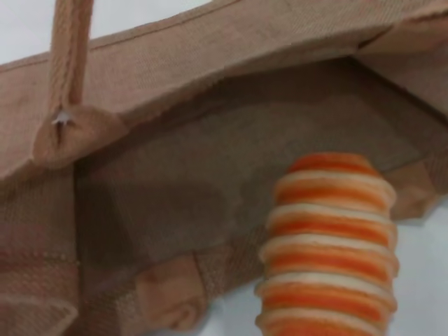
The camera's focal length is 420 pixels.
What's the depth of pixel (1, 44) in this frame? Roughly is fine.
Answer:
29 cm
